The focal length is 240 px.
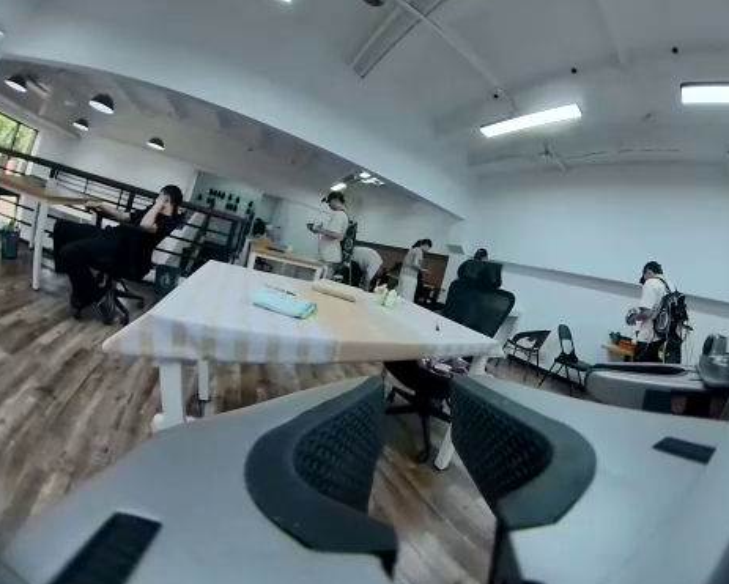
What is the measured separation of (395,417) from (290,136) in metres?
3.300

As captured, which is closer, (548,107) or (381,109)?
(548,107)

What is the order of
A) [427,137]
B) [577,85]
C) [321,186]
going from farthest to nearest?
[321,186] > [427,137] > [577,85]

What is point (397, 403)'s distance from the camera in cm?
173.7

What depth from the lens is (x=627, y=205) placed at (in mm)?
1823

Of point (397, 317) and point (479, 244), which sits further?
point (479, 244)

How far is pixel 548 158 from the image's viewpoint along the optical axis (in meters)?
2.402

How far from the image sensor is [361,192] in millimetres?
6311

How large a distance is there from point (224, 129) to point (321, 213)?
312.5 cm

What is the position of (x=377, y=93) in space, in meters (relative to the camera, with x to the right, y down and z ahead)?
(0.054, -2.973, 2.899)

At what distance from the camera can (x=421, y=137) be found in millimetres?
3398

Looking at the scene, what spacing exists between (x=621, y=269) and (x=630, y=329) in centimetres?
79.7

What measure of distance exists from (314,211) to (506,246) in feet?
14.690

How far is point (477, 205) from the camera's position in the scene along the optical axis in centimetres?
405.0

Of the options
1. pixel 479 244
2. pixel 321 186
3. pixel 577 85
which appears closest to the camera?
pixel 577 85

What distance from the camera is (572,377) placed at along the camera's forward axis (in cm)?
237.8

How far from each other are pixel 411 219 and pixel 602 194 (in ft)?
13.582

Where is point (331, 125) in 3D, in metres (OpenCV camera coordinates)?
(-0.542, -2.240, 2.830)

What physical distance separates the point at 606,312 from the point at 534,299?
1.079 m

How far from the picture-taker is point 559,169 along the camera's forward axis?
2667 mm

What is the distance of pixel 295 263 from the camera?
8.871 ft

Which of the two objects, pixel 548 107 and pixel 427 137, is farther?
pixel 427 137

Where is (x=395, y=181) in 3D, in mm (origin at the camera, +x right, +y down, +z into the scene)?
(445, -1714, 3435)
